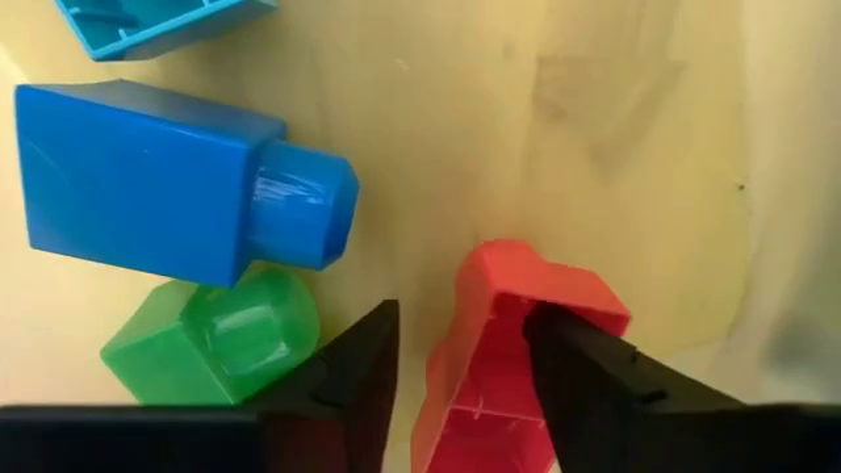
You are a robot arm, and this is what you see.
- Identify the direction, left or right, in which the green brick seen at [217, 342] must move to be horizontally centred in the picture.
= right
- right or left: where does the blue brick seen at [145, 171] have to go to get to the red brick seen at [506, 315]?
= right
- Going by the picture alone, is the red brick seen at [506, 315] up or down from the blue brick seen at [145, 171]? One word.
= down
